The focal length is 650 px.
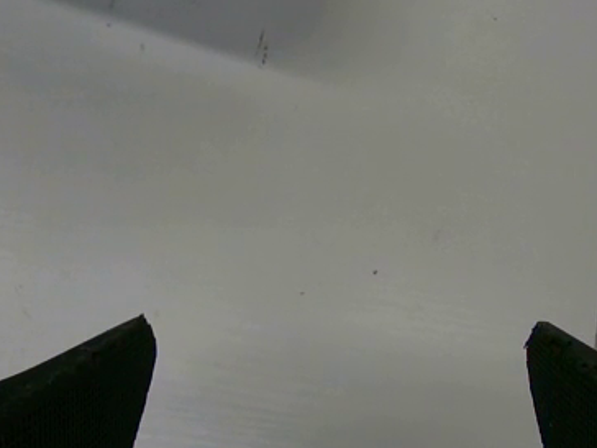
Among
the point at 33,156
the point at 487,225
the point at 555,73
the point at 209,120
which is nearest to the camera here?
the point at 33,156

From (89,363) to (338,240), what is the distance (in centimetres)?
21.7

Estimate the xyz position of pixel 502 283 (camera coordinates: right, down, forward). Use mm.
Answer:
(116, 34, 357)

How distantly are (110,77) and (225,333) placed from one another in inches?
5.01

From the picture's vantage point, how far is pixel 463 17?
366 millimetres

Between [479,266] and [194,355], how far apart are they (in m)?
0.162

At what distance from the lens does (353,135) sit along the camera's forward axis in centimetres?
33.6

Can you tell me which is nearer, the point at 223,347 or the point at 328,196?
the point at 223,347

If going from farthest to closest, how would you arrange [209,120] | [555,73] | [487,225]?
1. [555,73]
2. [487,225]
3. [209,120]

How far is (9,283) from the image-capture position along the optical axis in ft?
0.917

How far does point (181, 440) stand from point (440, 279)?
15.5cm

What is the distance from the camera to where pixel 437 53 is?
14.07 inches

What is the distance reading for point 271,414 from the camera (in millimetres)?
308

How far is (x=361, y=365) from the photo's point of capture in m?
0.325

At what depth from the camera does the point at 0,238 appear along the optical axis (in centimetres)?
28.1

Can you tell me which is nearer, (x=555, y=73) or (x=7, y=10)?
(x=7, y=10)

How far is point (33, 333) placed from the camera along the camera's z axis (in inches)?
11.04

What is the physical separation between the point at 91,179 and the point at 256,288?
0.291ft

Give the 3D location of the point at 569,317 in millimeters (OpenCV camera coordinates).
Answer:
(163, 56, 370)

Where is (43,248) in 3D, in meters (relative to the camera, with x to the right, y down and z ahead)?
(-0.108, 0.011, 0.285)

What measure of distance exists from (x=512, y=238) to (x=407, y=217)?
6.9 cm

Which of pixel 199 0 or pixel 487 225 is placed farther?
pixel 487 225

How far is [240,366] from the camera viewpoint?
12.04 inches
